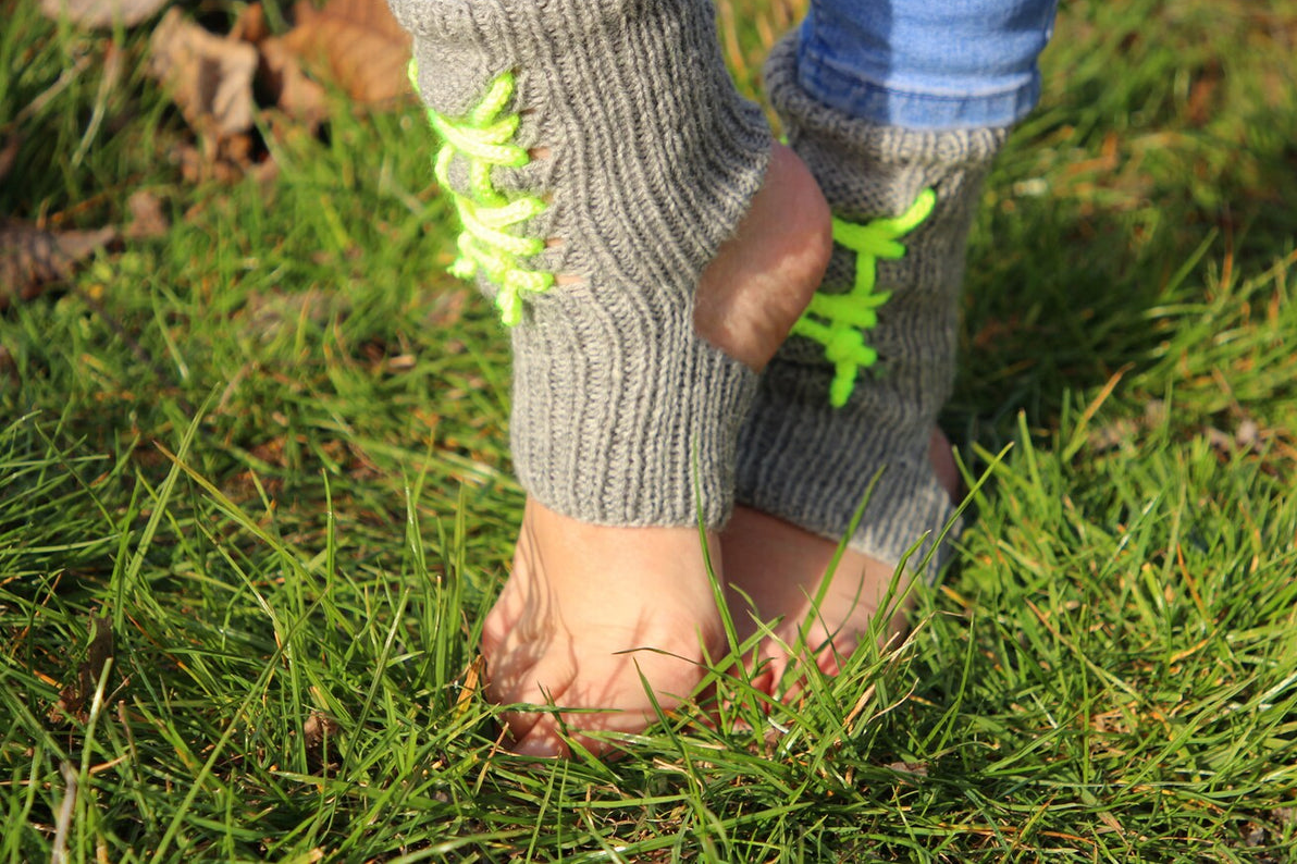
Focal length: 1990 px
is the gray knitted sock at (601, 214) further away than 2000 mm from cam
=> No.
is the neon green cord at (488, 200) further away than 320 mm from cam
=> Yes.
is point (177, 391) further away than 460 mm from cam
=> Yes.
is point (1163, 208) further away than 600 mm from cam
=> Yes.
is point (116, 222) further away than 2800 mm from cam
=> No.
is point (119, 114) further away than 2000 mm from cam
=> No.
